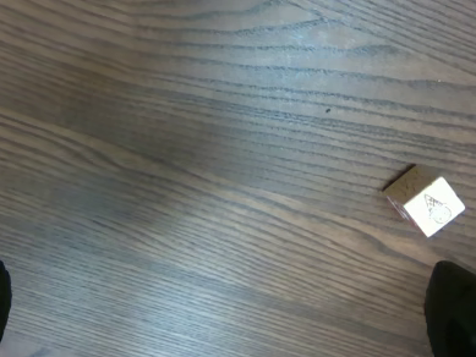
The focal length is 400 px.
how far do the fingers have to go forward to get to the block at (423, 198)
(Unit: inches) No need to be exact. Don't use digits. -> five inches
The block at (423, 198) sideways from the fingers: how far in inches? No need to be exact. Don't use digits. -> right by five inches
